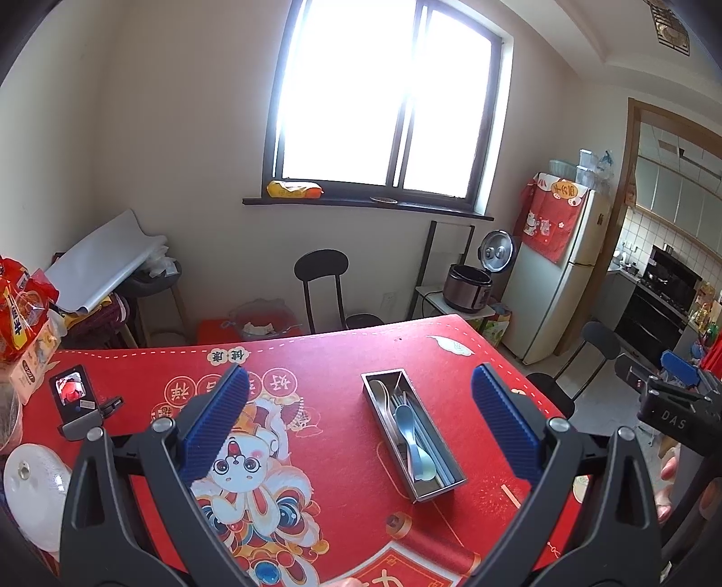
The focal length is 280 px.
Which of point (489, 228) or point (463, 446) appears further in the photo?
point (489, 228)

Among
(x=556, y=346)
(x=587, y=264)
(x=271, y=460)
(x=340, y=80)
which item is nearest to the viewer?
(x=271, y=460)

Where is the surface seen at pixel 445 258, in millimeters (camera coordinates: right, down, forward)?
(556, -214, 1769)

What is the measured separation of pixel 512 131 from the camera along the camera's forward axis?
58.41 inches

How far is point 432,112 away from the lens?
138.1 cm

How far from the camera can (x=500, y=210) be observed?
70.40 inches

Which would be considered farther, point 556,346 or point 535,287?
point 556,346

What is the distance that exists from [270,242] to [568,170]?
76.45 inches

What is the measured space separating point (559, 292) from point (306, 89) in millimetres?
1946

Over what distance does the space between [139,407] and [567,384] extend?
251.7 centimetres

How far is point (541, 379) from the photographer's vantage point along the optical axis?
106.8 centimetres

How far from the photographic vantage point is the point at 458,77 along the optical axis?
129.9 cm

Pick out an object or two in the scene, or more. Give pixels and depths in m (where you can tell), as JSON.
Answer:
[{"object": "white lid", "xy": [31, 488]}, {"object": "pale fridge", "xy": [560, 271], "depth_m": 1.521}, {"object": "desk", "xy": [343, 357], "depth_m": 0.655}, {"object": "metal utensil tray", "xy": [418, 490]}, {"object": "light blue spoon", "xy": [406, 429], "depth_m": 0.470}, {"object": "window", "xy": [388, 100]}]

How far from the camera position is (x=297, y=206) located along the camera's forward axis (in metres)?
1.234

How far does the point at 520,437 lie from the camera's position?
0.240 ft

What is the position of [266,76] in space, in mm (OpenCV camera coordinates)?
(-409, -927, 892)

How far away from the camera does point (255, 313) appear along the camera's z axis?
4.412 feet

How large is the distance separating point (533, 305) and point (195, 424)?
2131 millimetres
